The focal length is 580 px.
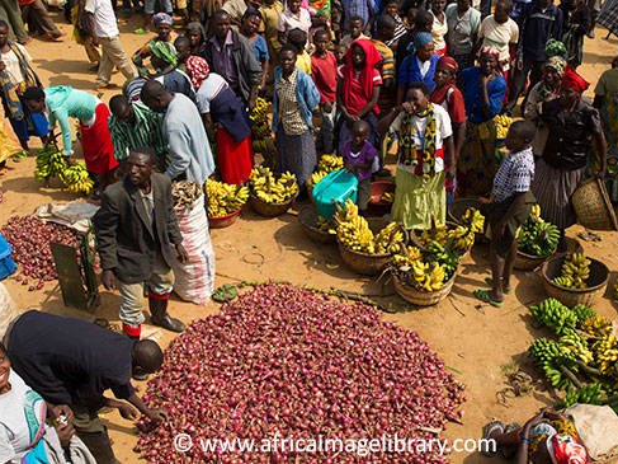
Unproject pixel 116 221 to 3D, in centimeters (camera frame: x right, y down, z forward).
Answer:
(-146, -8, 445)

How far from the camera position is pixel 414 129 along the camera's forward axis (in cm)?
548

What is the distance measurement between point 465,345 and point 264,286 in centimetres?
203

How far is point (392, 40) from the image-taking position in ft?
27.5

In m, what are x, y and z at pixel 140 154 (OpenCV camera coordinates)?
(-1.25, -0.58, 4.36)

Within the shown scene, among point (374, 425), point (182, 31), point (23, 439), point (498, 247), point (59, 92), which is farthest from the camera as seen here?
point (182, 31)

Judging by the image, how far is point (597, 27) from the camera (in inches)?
575

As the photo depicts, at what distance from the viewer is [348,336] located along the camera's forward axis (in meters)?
4.99

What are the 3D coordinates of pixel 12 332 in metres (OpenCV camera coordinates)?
(-1.74, 0.59, 3.48)

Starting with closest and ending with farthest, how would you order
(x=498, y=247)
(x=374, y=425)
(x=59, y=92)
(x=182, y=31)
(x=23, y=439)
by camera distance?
(x=23, y=439), (x=374, y=425), (x=498, y=247), (x=59, y=92), (x=182, y=31)

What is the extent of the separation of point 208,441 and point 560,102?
4461 mm

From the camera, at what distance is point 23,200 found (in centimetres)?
737

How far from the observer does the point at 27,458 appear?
312 cm

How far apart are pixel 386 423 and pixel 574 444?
1.35 m

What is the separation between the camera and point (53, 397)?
3532 millimetres

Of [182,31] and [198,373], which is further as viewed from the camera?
[182,31]

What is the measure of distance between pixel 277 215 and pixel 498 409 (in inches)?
140

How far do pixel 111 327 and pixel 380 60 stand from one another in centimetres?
426

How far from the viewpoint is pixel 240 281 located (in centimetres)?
604

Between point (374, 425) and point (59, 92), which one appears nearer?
point (374, 425)

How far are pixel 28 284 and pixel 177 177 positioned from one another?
1898 millimetres

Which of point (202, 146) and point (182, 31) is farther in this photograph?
point (182, 31)

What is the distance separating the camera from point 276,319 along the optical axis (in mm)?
5209
